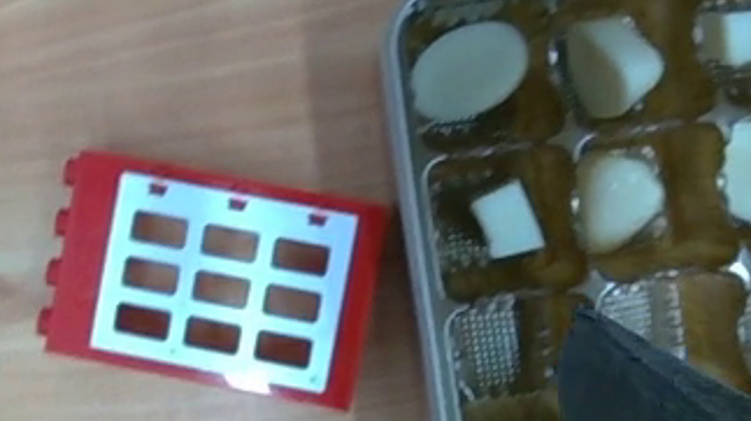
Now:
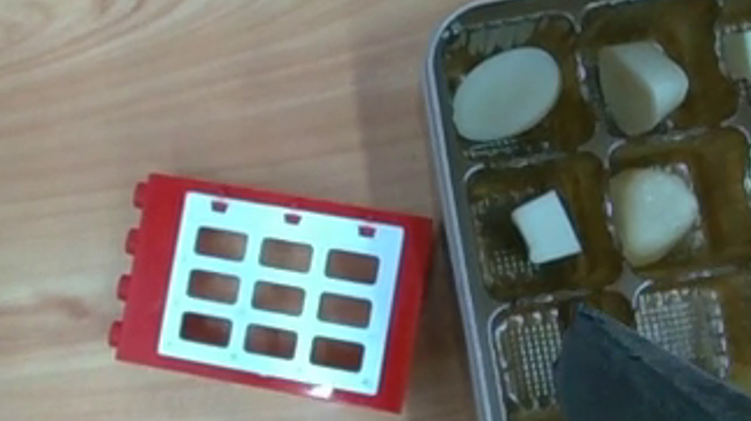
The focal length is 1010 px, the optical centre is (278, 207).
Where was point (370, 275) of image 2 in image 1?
[320, 266]
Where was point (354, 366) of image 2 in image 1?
[301, 362]
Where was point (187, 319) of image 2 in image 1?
[122, 310]
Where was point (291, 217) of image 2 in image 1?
[236, 202]
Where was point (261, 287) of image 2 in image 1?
[203, 277]
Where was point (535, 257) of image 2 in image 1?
[495, 250]
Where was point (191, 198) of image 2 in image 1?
[127, 179]
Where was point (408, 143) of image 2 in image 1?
[360, 115]
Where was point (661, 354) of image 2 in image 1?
on the gripper
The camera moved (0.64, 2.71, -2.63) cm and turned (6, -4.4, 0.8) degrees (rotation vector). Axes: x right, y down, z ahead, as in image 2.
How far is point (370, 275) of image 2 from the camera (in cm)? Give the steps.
Match in image 1: (320, 266)
Lens distortion: small
With the camera's turn undone = (320, 266) rotated by (-6, 4.4, -0.8) degrees = (401, 373)
Parallax in y = 373 - 275 = 98 px
Pixels from centre = 373 - 207 = 166 px
Depth = (focal length * move down - pixels from centre * move ahead) / parallax = (1010 * 2.71 - 166 * (-2.63)) / 98 = (2737.1 - (-436.58)) / 98 = 3173.68 / 98 = 32.4 cm
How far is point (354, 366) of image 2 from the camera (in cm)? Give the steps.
Match in image 1: (301, 362)
Lens distortion: small
With the camera's turn undone = (301, 362) rotated by (-6, 4.4, -0.8) degrees = (383, 473)
Parallax in y = 473 - 366 = 107 px
Pixels from centre = 473 - 207 = 266 px
Depth = (focal length * move down - pixels from centre * move ahead) / parallax = (1010 * 2.71 - 266 * (-2.63)) / 107 = (2737.1 - (-699.58)) / 107 = 3436.68 / 107 = 32.1 cm
